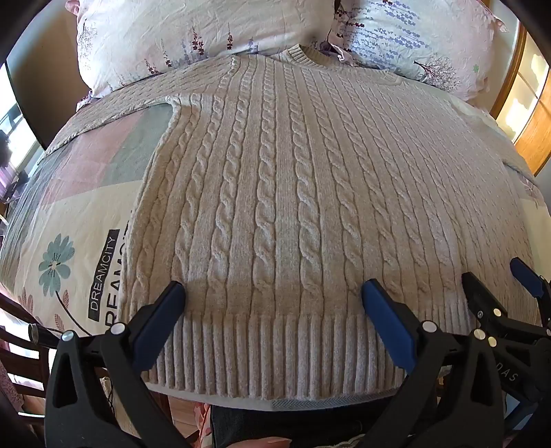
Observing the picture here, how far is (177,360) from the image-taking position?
94 millimetres

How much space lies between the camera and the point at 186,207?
139 mm

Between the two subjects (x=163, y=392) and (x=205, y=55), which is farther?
(x=205, y=55)

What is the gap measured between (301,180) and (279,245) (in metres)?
0.052

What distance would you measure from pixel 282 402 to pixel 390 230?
0.128 metres

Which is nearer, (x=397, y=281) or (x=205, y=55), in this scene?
(x=397, y=281)

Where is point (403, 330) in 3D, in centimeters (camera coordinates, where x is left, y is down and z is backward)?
(-5.4, 4.1, -6.6)

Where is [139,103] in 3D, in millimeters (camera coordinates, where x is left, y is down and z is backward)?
(190, -181, -223)

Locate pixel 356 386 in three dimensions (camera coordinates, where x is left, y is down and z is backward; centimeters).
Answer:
(-4.6, 8.6, -8.5)

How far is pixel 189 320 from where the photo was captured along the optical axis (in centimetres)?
10.5

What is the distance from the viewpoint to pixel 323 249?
12.4 cm

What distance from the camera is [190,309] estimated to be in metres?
0.108

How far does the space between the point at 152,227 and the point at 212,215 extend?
44 millimetres

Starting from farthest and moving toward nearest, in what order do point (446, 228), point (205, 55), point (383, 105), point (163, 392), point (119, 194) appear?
point (205, 55)
point (383, 105)
point (119, 194)
point (446, 228)
point (163, 392)

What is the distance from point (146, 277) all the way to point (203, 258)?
0.040 meters

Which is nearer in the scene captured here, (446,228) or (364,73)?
(446,228)

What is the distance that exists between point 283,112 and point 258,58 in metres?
0.197

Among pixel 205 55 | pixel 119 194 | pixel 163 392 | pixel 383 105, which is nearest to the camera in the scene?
pixel 163 392

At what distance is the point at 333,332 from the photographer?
0.102 metres

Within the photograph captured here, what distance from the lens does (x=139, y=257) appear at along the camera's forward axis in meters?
0.118

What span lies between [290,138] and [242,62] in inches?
8.69

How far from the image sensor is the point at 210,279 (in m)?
0.116

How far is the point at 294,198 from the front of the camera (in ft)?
0.461
